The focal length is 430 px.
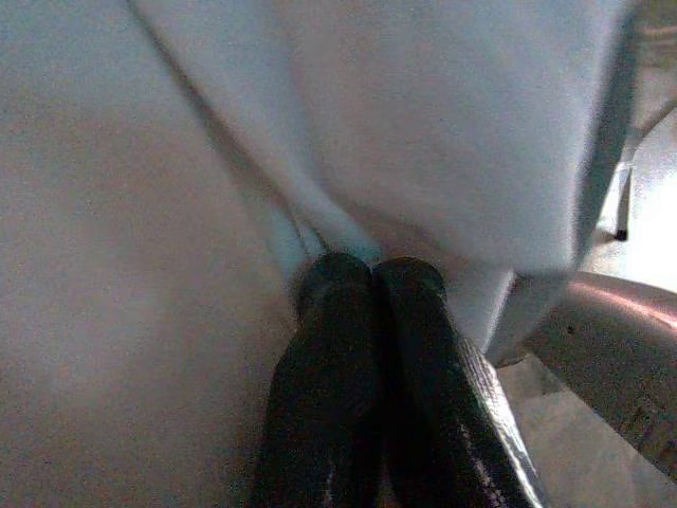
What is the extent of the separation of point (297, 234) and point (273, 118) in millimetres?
24

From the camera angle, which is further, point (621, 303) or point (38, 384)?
point (621, 303)

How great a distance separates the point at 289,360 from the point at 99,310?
39 mm

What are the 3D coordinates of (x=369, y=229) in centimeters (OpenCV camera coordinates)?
(0.5, -0.5, 8.8)

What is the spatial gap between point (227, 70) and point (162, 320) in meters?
0.048

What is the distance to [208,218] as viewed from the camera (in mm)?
83

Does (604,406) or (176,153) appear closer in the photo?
(176,153)

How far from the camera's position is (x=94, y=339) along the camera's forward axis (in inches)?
3.02

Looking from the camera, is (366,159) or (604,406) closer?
(366,159)

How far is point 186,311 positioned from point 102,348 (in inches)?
0.63

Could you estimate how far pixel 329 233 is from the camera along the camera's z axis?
0.293 ft

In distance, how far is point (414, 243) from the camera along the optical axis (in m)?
0.087

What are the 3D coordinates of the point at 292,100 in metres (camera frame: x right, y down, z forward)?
(-0.009, -0.028, 0.077)

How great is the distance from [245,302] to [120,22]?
54 mm

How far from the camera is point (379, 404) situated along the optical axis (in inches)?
2.36

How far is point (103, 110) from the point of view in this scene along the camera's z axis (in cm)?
7.6

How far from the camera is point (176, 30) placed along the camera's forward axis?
7.0 centimetres

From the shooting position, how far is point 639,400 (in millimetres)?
239

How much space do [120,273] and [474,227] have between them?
0.067m

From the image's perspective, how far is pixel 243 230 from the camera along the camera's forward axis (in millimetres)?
86

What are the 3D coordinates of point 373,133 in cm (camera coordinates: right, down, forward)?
(0.6, -2.2, 7.8)
